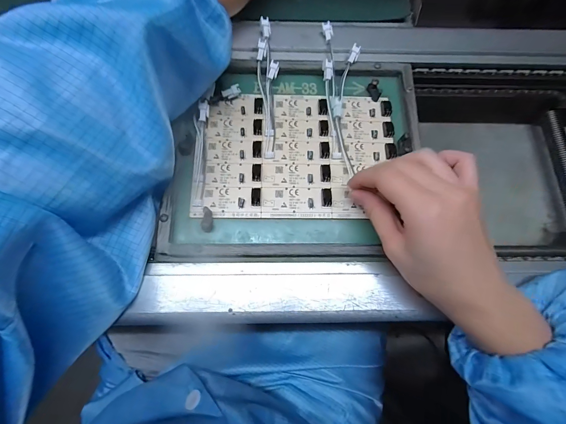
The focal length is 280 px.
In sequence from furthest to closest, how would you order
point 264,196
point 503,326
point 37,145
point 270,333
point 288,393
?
1. point 270,333
2. point 288,393
3. point 264,196
4. point 503,326
5. point 37,145

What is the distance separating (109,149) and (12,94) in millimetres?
51

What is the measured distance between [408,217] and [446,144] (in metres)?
0.271

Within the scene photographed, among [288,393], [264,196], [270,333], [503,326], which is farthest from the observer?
[270,333]

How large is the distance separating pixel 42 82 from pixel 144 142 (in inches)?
2.38

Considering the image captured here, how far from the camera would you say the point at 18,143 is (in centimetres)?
15.4

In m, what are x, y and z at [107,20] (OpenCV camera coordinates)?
(-0.103, -0.113, 0.163)

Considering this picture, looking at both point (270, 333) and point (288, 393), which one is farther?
point (270, 333)

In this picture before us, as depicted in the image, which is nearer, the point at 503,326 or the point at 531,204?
the point at 503,326

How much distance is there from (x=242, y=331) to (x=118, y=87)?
36.7cm

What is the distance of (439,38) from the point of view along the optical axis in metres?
0.300

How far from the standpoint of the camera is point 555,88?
324 mm

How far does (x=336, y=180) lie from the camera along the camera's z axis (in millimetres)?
265

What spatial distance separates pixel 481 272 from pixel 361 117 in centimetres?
17.9

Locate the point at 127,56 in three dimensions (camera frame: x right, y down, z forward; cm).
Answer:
(-9.7, -9.7, 17.2)

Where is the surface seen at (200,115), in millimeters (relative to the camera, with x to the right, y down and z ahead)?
(-78, -91, 260)

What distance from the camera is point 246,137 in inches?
10.71

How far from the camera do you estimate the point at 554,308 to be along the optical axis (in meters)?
0.203

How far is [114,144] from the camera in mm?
184

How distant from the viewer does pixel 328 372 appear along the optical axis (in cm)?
38.8

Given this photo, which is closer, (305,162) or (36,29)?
(36,29)

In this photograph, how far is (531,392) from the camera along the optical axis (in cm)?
16.2

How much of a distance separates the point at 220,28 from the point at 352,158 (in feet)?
0.527
